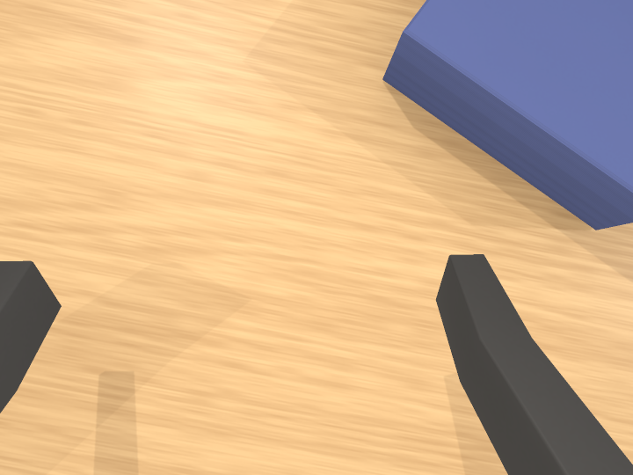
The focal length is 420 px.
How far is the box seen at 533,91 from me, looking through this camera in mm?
112
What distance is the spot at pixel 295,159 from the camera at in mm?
134
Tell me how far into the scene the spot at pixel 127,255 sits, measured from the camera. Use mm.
127
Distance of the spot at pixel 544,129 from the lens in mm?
112
